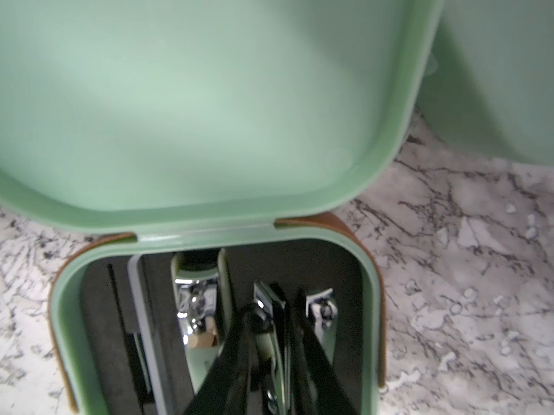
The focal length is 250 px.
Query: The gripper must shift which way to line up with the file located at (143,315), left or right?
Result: Left
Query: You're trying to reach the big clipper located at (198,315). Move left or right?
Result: Left
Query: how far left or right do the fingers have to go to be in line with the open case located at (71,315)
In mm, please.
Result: 66 mm to the left
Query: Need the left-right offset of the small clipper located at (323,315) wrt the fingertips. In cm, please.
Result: 1.8 cm to the right
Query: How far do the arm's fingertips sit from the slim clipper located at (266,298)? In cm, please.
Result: About 1.5 cm
